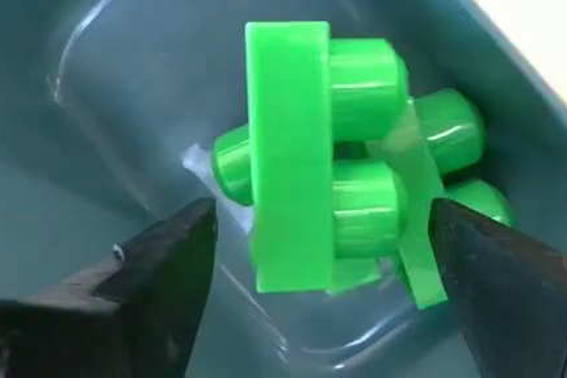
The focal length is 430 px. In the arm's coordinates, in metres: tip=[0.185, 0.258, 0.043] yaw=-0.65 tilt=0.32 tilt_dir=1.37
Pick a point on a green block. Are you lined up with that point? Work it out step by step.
Green block: pixel (290, 155)
Spot straight below the gripper: (332, 220)
Offset right in the image ≈ -0.010 m
Offset up in the image ≈ 0.018 m
Image right, in the arm's axes = (cos(yaw), sin(yaw)) = (cos(-0.65), sin(-0.65)) = (0.796, -0.605)
Image up, in the arm's axes = (-sin(yaw), cos(yaw)) = (0.605, 0.796)
Move = offset right × image right + offset up × image up = -0.010 × (0.796, -0.605) + 0.018 × (0.605, 0.796) = (0.003, 0.020) m
Goal = tip + move = (0.185, 0.258) + (0.003, 0.020) = (0.188, 0.278) m
Distance to move = √(0.003² + 0.020²) = 0.02022 m
Lined up (within 0.02 m)? 0.02022 ≥ 0.02, so no
